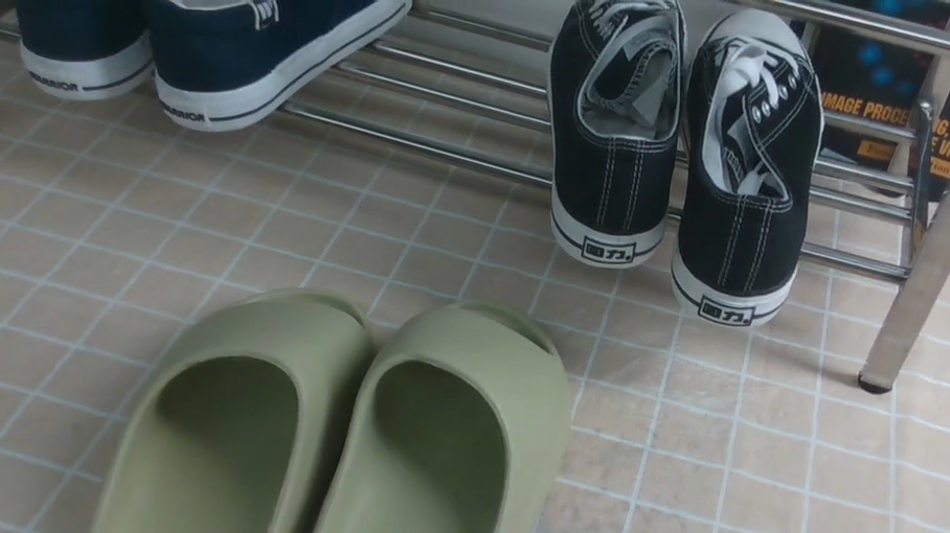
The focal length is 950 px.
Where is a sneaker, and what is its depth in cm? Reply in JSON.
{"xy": [617, 48], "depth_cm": 50.5}
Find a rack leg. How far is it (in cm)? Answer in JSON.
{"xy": [929, 262], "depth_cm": 52.4}
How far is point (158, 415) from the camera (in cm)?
46.9
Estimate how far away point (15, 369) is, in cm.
54.0
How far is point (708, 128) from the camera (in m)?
0.492
